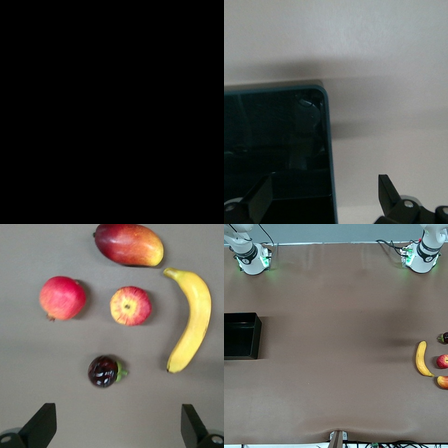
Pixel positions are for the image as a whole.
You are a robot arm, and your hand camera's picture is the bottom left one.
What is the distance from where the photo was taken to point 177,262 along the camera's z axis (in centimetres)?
37.6

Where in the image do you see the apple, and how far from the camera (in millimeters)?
(130, 306), 348 millimeters

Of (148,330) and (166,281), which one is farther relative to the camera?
(148,330)

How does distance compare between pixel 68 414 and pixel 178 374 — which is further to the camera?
pixel 68 414

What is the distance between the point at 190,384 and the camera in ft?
1.34

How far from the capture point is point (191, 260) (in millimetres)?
369

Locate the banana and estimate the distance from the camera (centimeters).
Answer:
(191,318), 35.4 centimeters

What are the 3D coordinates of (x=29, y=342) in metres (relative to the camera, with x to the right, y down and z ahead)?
(-0.178, 0.014, 0.478)

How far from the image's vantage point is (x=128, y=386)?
0.44 m

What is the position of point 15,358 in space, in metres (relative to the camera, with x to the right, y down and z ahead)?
(-0.214, 0.050, 0.494)

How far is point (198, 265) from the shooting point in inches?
14.47

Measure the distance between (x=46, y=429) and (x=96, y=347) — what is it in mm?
306

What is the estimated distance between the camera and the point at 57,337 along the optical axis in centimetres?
46.0

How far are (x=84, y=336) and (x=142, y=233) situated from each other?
0.737 feet

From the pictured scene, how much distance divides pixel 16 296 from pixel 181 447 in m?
0.47

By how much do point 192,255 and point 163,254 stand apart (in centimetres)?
5.2

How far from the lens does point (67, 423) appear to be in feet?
1.61

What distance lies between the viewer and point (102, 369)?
395 millimetres

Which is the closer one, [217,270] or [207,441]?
[207,441]
